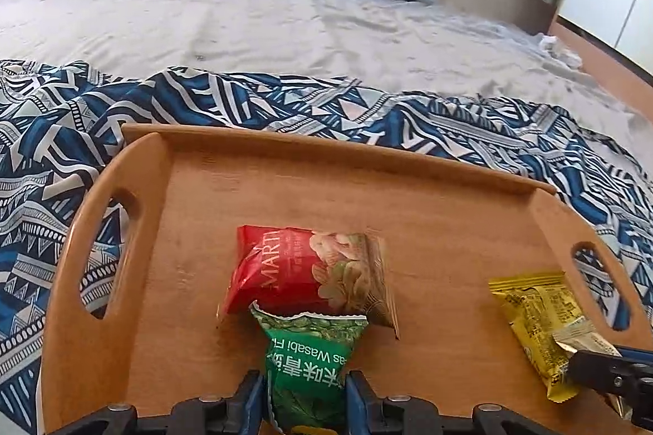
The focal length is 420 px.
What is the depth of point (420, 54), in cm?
59.2
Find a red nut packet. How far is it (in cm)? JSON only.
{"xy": [292, 272], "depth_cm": 18.2}
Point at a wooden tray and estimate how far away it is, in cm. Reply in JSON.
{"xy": [459, 226], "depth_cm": 28.6}
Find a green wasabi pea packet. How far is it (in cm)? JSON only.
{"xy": [310, 347], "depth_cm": 14.9}
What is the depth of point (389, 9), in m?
0.813
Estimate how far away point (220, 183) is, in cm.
26.6
